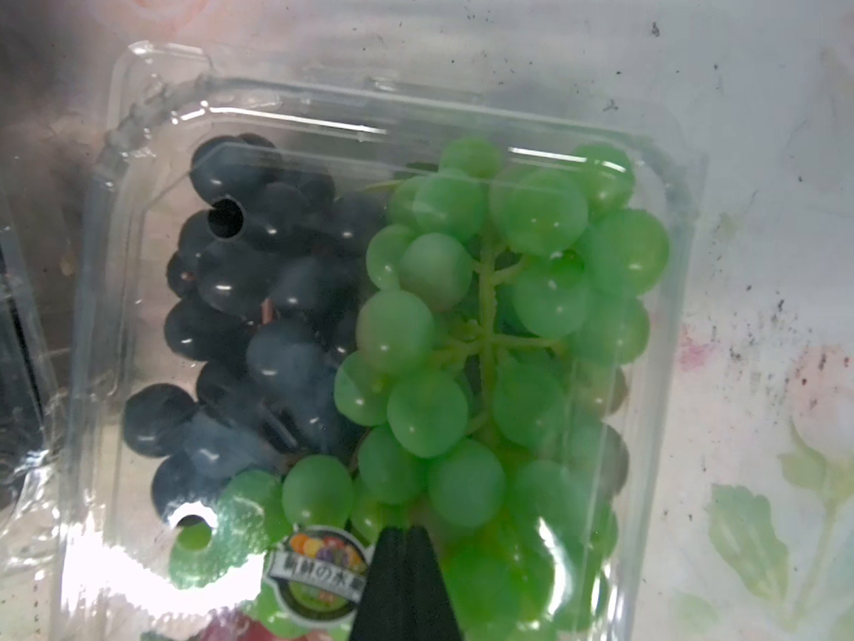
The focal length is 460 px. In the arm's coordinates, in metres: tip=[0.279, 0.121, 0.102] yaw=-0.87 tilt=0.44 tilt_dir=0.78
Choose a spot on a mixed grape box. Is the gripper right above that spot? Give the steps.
Mixed grape box: pixel (384, 278)
Where the gripper would land: (398, 514)
Offset right in the picture: about -0.004 m
Offset up in the picture: about 0.052 m
Picture right, in the arm's axes = (cos(yaw), sin(yaw)) = (cos(-0.87), sin(-0.87)) = (0.645, -0.764)
Picture up, in the arm's axes = (-sin(yaw), cos(yaw)) = (0.764, 0.645)
Move = offset right * picture right + offset up * picture up = -0.004 * (0.645, -0.764) + 0.052 * (0.764, 0.645) = (0.037, 0.037) m
Goal = tip + move = (0.279, 0.121) + (0.037, 0.037) = (0.316, 0.158) m
Distance to move = sqrt(0.037^2 + 0.037^2) = 0.052 m
Lined up (within 0.02 m)? 0.052 >= 0.02, so no
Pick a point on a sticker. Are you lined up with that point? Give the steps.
Sticker: pixel (317, 567)
Where the gripper would land: (398, 514)
Offset right in the picture: about -0.017 m
Offset up in the picture: about -0.006 m
Picture right, in the arm's axes = (cos(yaw), sin(yaw)) = (cos(-0.87), sin(-0.87)) = (0.645, -0.764)
Picture up, in the arm's axes = (-sin(yaw), cos(yaw)) = (0.764, 0.645)
Move = offset right * picture right + offset up * picture up = -0.017 * (0.645, -0.764) + (-0.006) * (0.764, 0.645) = (-0.016, 0.009) m
Goal = tip + move = (0.279, 0.121) + (-0.016, 0.009) = (0.263, 0.130) m
Distance to move = sqrt((-0.016)^2 + 0.009^2) = 0.018 m
Lined up (within 0.02 m)? 0.018 < 0.02, so yes
